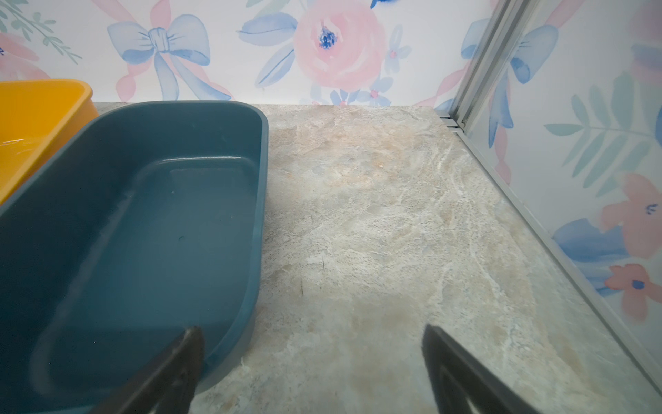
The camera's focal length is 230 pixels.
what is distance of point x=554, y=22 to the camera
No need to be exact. Point x=554, y=22 sits about 11 in away.
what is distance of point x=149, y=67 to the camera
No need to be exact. Point x=149, y=67 sits about 15 in away.
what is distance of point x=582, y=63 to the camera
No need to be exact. Point x=582, y=63 sits about 10 in away.
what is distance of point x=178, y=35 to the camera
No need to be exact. Point x=178, y=35 sits about 14 in away.
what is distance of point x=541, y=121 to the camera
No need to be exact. Point x=541, y=121 sits about 12 in away.
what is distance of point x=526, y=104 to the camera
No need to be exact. Point x=526, y=104 sits about 13 in away.
